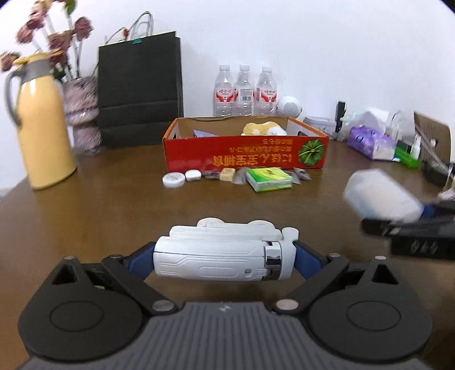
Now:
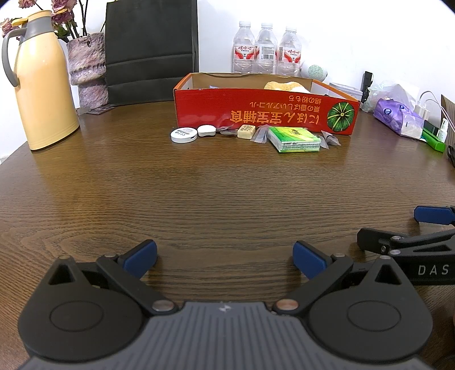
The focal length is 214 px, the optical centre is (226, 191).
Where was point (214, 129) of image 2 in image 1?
[199, 173]
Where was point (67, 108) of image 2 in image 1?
[65, 151]
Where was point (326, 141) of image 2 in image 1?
[298, 176]
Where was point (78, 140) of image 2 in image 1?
[75, 181]
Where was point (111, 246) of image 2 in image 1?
hidden
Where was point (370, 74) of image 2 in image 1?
[343, 104]
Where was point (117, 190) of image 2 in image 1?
[121, 229]
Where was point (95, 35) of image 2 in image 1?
[88, 78]
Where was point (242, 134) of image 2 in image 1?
[223, 177]
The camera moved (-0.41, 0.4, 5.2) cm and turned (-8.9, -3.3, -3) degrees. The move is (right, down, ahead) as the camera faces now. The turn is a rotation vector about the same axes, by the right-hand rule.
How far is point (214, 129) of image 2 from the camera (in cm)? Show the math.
Match in image 1: (199, 173)
Lens distortion: small
Without the rotation = (199, 173) rotated by (8.9, 3.3, 3) degrees = (213, 138)
Parallax in y = 138 - 129 = 9 px, too small to triangulate
Depth by eye ≈ 31.7 cm
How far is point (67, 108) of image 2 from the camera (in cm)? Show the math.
Match in image 1: (65, 151)
Lens distortion: too large to triangulate
Depth by eye ≈ 34.4 cm
